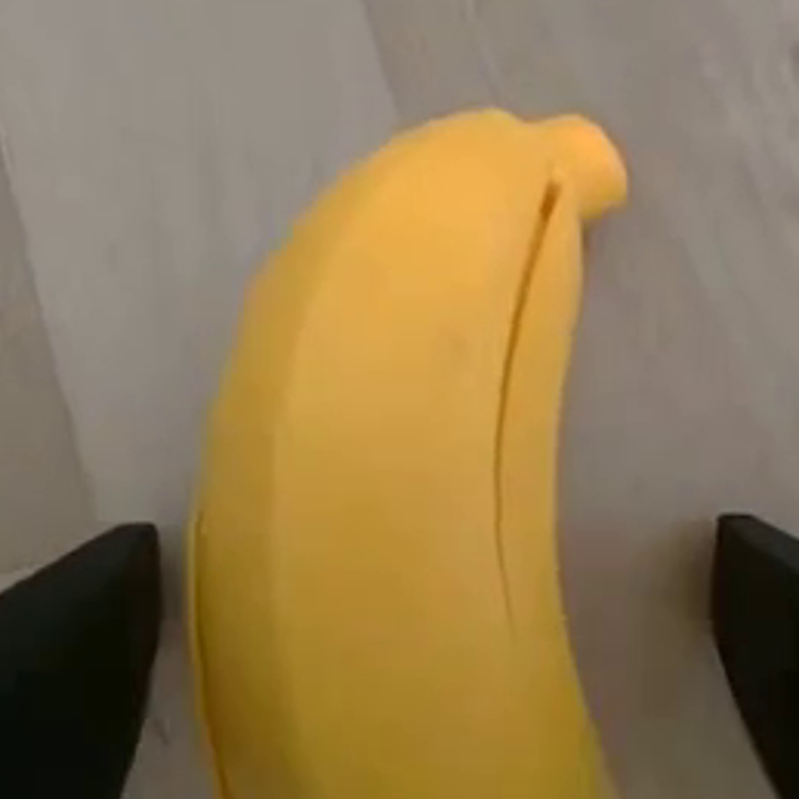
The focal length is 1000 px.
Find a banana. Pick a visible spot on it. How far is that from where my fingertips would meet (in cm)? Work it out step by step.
Where the fingertips would meet: pixel (431, 561), depth ≈ 10.9 cm
Banana: pixel (402, 738), depth ≈ 7.6 cm
Forward = object depth − fingertip depth = 7.6 − 10.9 = -3.3 cm
Right of the fingertips ≈ -0.5 cm
Down from the fingertips ≈ 0.8 cm
Straight-line distance = √(forward² + right² + down²) = √((-3.3)² + (-0.5)² + 0.8²) = 3.4 cm
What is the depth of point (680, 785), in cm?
10.2
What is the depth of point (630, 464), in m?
0.108
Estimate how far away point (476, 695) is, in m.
0.077
